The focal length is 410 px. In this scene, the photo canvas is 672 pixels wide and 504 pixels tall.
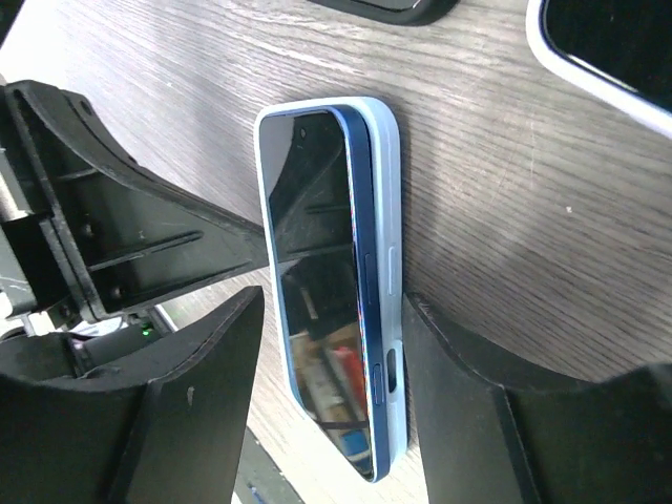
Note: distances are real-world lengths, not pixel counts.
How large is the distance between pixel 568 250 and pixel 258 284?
0.169m

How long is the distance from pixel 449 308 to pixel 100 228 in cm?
15.1

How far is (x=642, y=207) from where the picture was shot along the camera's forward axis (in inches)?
3.65

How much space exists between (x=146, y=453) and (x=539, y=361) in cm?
10.7

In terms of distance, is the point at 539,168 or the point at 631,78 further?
the point at 539,168

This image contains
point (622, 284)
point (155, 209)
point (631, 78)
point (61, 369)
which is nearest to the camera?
point (631, 78)

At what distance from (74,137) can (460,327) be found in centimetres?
16.2

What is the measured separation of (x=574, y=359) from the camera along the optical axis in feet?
0.372

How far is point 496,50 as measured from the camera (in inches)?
4.21

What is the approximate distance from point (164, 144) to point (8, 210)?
14.5 centimetres

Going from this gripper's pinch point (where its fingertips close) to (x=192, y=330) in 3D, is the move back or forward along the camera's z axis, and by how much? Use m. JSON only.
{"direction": "back", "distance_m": 0.048}

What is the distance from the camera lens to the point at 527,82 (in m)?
0.103

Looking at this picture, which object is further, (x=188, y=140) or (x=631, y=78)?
(x=188, y=140)

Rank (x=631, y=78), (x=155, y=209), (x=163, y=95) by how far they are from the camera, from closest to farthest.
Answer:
(x=631, y=78)
(x=155, y=209)
(x=163, y=95)

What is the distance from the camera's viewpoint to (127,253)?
0.179 metres

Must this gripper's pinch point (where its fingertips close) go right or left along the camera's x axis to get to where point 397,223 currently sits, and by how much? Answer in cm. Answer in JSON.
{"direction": "right", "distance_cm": 2.3}

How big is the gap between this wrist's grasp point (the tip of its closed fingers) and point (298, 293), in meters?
0.028

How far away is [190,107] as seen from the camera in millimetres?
242

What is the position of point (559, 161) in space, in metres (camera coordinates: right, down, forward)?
(0.056, -0.023, 0.103)

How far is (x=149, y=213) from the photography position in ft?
0.596

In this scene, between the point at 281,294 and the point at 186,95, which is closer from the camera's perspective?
the point at 281,294

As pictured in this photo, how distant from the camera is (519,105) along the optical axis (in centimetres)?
10.6

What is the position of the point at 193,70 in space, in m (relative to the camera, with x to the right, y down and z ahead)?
(-0.080, -0.101, 0.228)

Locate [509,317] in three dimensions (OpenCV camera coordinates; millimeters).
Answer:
(52, 20, 125)

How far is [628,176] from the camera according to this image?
93 mm

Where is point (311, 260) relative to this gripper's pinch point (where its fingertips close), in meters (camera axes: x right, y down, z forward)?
(-0.007, -0.014, 0.011)

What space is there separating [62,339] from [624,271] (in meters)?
0.399
